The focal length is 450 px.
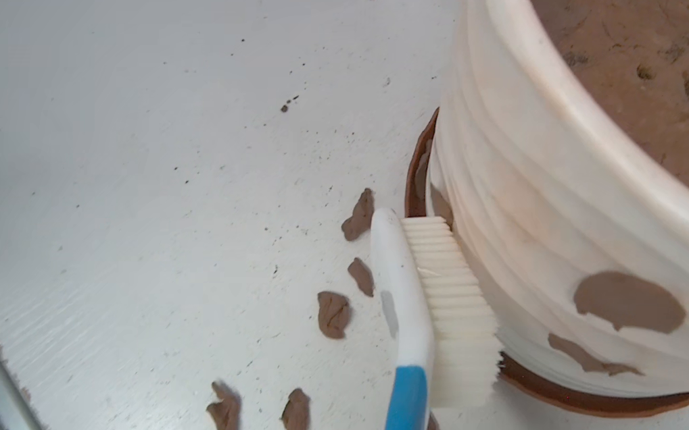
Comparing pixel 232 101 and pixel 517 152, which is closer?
pixel 517 152

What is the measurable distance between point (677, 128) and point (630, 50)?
0.04 metres

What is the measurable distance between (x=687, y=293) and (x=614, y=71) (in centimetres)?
10.6

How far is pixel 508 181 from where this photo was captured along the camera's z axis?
0.400 ft

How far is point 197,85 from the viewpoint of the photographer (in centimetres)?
31.3

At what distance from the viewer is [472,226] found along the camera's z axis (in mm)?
148

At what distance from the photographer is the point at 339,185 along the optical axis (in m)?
0.29

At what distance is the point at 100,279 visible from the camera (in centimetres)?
25.7

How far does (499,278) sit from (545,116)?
62 mm

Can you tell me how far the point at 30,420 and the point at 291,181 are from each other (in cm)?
18.4

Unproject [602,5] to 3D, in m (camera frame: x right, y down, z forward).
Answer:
(0.102, -0.076, 0.188)

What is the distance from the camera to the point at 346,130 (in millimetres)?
302

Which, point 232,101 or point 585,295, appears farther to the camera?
point 232,101

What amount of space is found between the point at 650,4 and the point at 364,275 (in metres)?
0.17

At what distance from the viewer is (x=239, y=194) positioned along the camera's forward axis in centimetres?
28.2

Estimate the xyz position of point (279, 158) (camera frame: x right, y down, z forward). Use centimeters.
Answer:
(-4.0, -3.2, 29.3)

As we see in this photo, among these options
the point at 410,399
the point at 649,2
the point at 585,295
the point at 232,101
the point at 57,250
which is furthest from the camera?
the point at 232,101

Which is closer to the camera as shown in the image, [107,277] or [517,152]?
[517,152]

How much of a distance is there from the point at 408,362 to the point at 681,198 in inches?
2.48

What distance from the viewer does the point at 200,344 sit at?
0.801 feet

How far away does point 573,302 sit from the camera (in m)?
0.13

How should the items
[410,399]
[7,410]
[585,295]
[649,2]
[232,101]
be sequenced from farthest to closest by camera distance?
1. [232,101]
2. [7,410]
3. [649,2]
4. [585,295]
5. [410,399]

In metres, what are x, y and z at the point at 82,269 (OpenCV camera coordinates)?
(-0.149, 0.030, 0.259)
